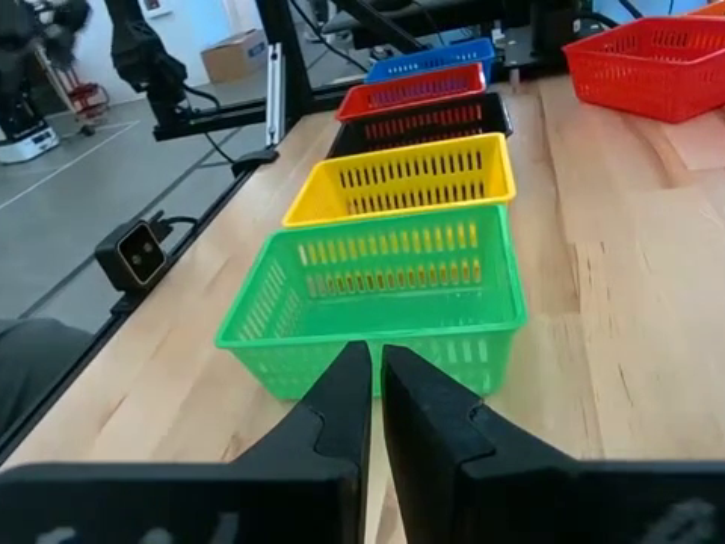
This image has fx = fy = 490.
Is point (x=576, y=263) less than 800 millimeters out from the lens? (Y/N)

Y

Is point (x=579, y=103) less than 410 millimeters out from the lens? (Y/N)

N

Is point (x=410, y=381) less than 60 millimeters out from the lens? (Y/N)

N

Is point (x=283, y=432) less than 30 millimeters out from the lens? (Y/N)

N

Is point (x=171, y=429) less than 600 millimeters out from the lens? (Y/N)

Y

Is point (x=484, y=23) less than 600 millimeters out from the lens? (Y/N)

N

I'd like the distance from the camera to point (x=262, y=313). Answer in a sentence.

Point (x=262, y=313) sits about 283 millimeters away.

